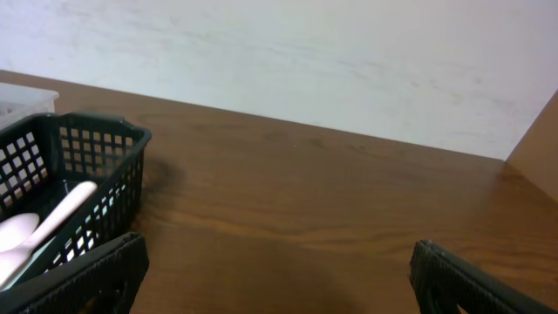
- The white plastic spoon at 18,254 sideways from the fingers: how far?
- Lining my fingers up with the white plastic spoon at 18,254 takes a sideways move of 22.0 centimetres to the left.
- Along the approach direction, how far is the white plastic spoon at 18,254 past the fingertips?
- Measured along the approach axis, the fingertips are short of the white plastic spoon at 18,254 by 10.9 centimetres.
